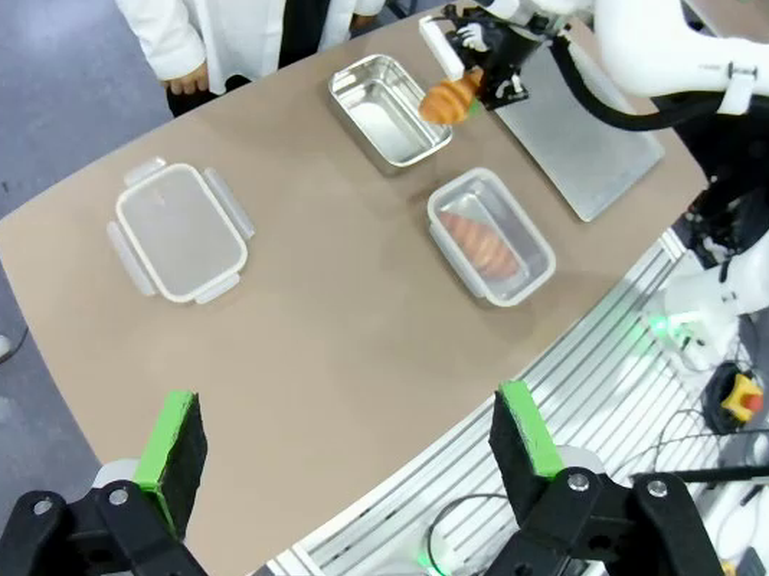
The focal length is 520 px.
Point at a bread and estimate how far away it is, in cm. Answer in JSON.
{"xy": [451, 97], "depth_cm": 64.3}
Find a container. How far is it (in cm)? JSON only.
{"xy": [390, 114], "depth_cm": 81.5}
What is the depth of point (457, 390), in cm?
68.8
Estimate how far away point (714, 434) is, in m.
0.889
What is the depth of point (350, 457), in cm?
63.6
